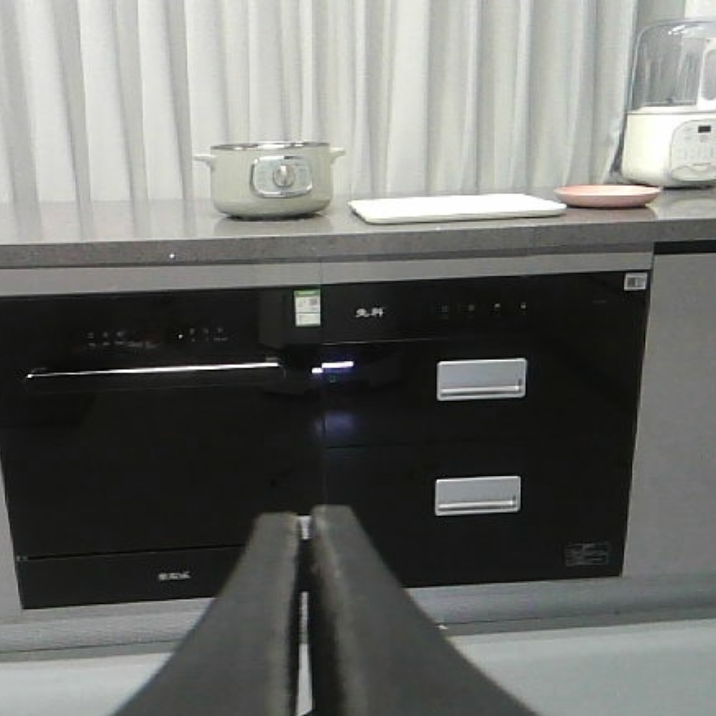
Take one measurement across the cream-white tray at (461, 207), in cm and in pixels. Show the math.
Real size ≈ 39.2 cm
Edge pixels: (352, 212), (564, 204)
Size in the image = √((564 − 352)² + (212 − 204)²) = 212 px
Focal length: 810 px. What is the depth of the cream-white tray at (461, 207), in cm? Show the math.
Depth = focal length × real size / size in the image = 810 × 39.2 / 212 = 149.8 cm
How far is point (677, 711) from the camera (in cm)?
142.6
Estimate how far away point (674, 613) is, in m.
1.680
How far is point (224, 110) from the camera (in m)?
1.943
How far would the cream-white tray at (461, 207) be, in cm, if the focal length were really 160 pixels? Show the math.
Depth = focal length × real size / size in the image = 160 × 39.2 / 212 = 29.6 cm
